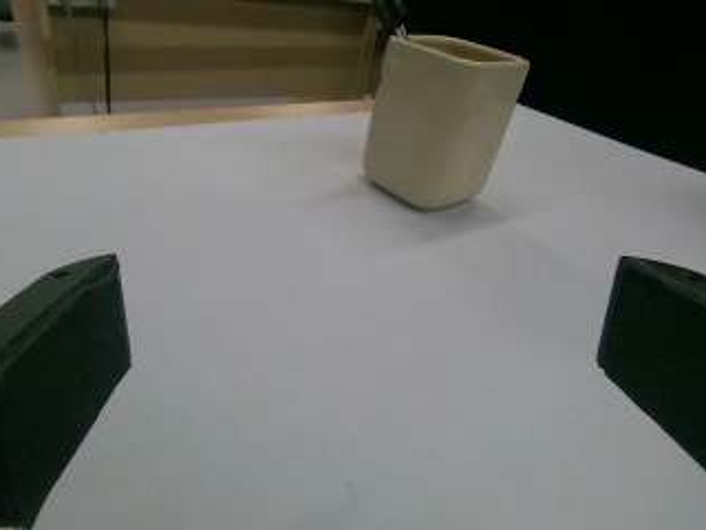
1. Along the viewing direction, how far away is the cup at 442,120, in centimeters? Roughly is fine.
Approximately 32 cm
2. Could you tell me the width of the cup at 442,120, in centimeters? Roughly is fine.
Approximately 10 cm
